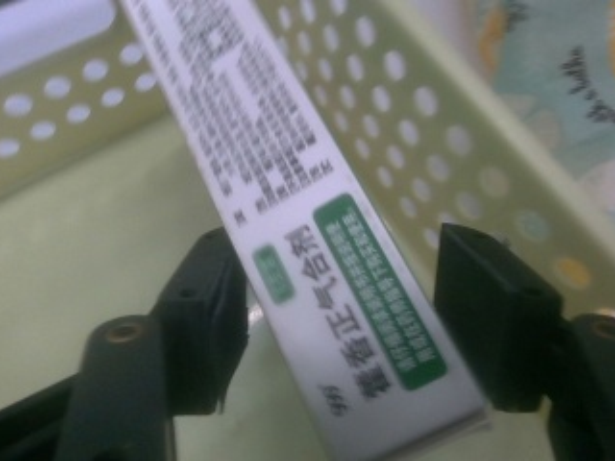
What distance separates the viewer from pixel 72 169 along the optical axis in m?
0.18

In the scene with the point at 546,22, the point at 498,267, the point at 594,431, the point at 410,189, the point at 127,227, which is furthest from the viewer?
the point at 546,22

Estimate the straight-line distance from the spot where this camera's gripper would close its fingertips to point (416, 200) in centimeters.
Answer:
5.3

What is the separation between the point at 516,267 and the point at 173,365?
0.220ft

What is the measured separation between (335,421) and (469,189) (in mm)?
77

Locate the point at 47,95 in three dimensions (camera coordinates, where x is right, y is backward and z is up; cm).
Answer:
(-9.8, -15.5, 5.1)

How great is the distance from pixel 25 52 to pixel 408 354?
0.16 m

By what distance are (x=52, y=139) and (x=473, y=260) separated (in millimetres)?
169

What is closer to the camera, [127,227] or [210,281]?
[210,281]

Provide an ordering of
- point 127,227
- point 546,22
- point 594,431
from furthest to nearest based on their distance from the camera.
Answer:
point 546,22 → point 127,227 → point 594,431

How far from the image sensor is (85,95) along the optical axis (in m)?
0.16

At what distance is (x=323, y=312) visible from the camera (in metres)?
0.09

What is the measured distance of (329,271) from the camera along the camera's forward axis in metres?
0.09

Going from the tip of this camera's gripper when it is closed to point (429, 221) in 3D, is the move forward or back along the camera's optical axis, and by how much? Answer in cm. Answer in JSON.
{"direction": "forward", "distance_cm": 3.7}

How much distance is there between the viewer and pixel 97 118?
17.5 cm

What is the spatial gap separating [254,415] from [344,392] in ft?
0.27

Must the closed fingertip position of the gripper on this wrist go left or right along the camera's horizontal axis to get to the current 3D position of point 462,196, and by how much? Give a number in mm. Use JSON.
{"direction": "right", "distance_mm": 40}

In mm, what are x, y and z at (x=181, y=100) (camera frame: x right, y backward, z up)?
(-33, -107, 33)

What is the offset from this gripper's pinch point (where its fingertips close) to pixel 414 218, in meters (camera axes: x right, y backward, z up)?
(0.032, -0.046, 0.012)

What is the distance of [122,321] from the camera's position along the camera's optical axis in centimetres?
6.9

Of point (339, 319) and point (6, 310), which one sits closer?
point (339, 319)

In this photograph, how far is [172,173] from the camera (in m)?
0.18

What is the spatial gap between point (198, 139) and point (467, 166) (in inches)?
2.95

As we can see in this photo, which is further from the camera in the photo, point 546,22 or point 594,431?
point 546,22

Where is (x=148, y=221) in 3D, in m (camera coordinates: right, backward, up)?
(-0.068, -0.177, 0.004)

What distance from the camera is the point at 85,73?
0.510 feet

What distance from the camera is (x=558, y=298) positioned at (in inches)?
2.92
